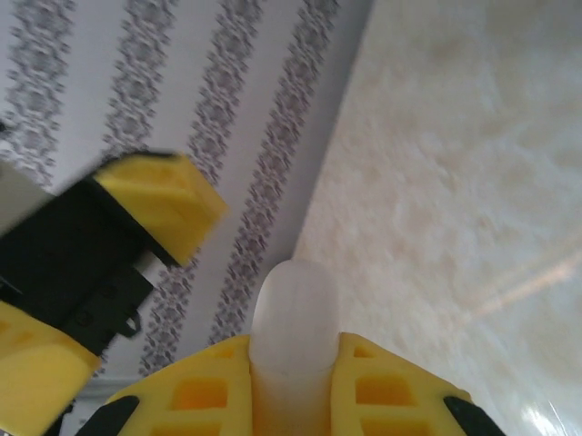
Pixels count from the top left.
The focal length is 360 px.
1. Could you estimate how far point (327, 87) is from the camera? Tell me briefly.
Point (327, 87) sits about 694 millimeters away.
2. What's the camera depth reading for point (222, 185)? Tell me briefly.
692 millimeters.
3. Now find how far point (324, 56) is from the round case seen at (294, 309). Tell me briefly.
About 681 millimeters apart.
